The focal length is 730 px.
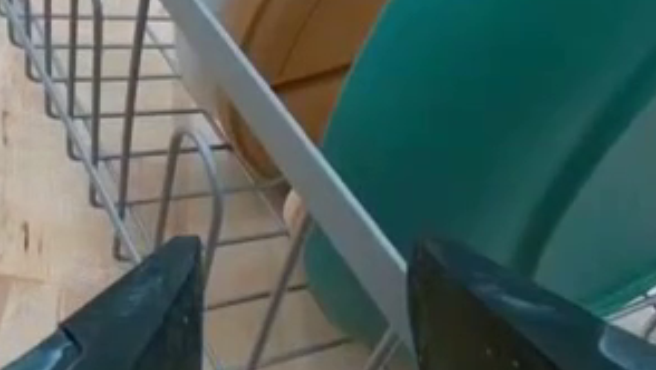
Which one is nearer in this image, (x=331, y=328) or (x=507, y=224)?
(x=507, y=224)

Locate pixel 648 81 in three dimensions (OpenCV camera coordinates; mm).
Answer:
(65, -22, 158)

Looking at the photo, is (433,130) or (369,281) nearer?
(369,281)

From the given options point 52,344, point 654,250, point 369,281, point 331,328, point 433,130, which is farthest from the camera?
point 331,328

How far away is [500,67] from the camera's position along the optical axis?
154mm

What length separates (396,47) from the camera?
0.16m

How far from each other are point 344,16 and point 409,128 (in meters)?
0.12

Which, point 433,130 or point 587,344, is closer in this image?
point 587,344

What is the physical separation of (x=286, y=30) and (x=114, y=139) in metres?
0.12

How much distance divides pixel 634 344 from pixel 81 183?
27.0cm

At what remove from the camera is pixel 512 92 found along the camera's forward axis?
156 millimetres

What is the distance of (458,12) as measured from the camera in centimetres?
15.4

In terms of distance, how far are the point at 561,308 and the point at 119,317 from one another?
1.86 inches

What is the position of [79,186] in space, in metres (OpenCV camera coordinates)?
(-0.110, 0.000, 0.306)

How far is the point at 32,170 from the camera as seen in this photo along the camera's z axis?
11.81 inches

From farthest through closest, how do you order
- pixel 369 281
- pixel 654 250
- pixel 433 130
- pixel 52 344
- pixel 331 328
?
1. pixel 331 328
2. pixel 654 250
3. pixel 433 130
4. pixel 369 281
5. pixel 52 344

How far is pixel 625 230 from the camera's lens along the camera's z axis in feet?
0.77

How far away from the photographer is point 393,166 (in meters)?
0.17

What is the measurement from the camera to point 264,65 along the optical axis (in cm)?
27.2

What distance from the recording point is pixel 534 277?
0.20 m

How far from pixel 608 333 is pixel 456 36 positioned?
0.09m

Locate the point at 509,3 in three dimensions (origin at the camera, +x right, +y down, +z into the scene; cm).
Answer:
(3.6, -3.7, 15.1)
